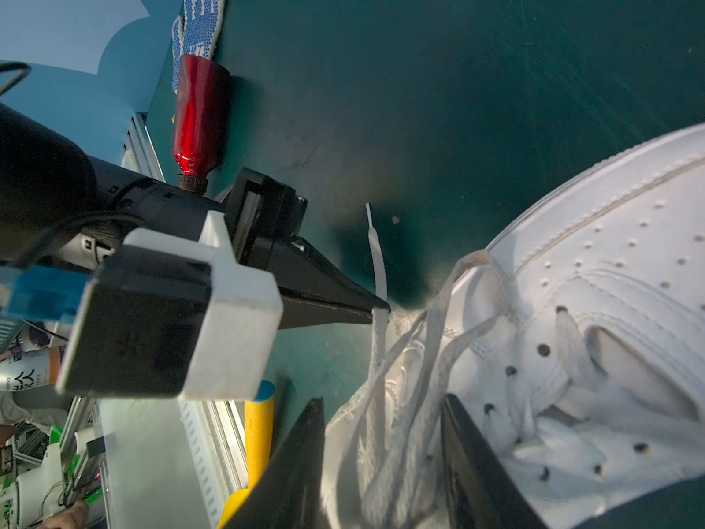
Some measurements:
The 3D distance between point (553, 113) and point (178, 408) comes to 52.3cm.
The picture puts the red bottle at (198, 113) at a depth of 32.7cm.
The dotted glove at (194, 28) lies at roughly 40.0cm from the camera.
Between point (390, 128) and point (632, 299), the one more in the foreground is point (632, 299).
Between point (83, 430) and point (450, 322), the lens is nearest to point (450, 322).
